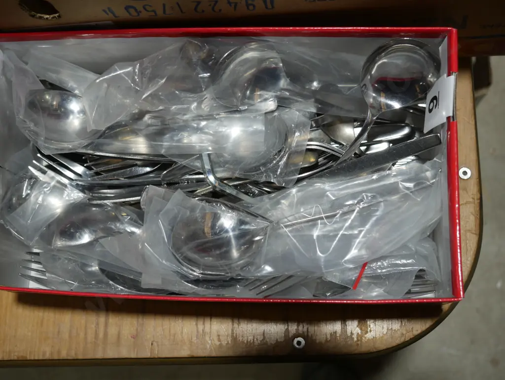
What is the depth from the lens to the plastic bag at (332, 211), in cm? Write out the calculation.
Opposite edges: (249, 209), (441, 174)
Actual span across the line of sight ~ 17.6 cm
Span in the image = sqrt((441 - 249)**2 + (209 - 174)**2) = 195 px
Focal length ~ 730 px
Depth = focal length * actual span / span in the image = 730 * 17.6 / 195 = 65.9 cm
